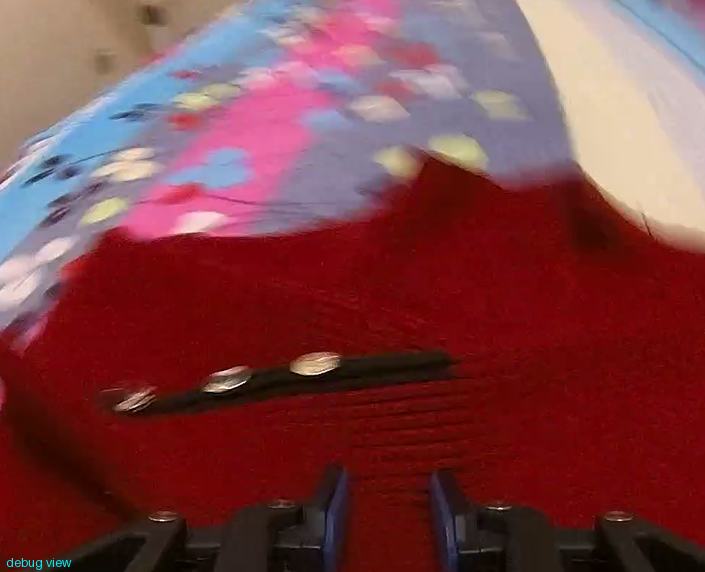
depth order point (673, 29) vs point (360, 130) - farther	Point (673, 29).
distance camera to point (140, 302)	24.2 cm.
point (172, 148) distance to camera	47.7 cm.
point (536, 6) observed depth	86.6 cm.
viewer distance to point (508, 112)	45.3 cm.
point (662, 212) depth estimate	31.3 cm.
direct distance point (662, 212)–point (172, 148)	41.2 cm.
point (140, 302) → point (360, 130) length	26.7 cm.
